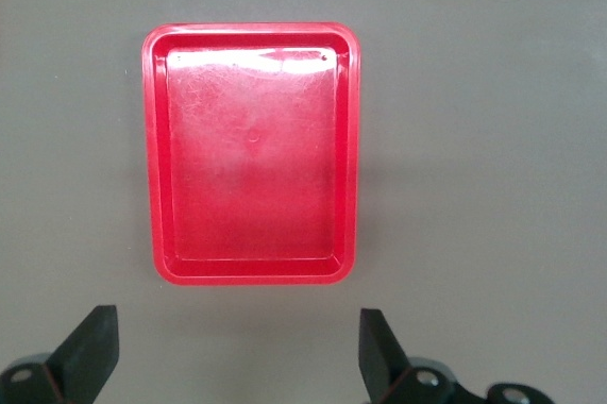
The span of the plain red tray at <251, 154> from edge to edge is 26 centimeters.
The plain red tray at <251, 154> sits 55 centimeters from the camera.
